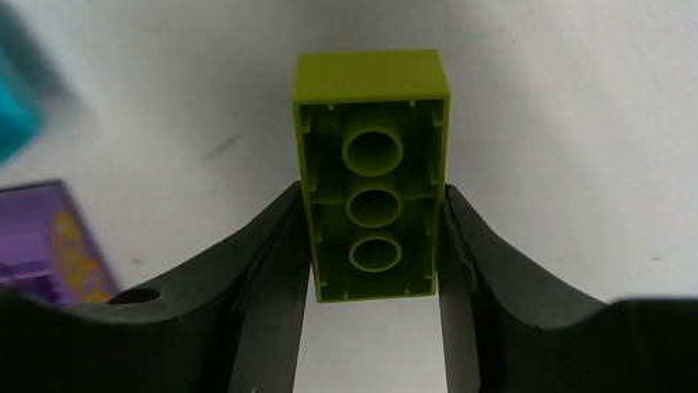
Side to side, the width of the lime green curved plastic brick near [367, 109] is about 1.2 inches.
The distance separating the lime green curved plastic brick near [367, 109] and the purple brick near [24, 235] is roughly 4.3 inches.
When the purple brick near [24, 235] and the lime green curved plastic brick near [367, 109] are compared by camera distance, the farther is the purple brick.
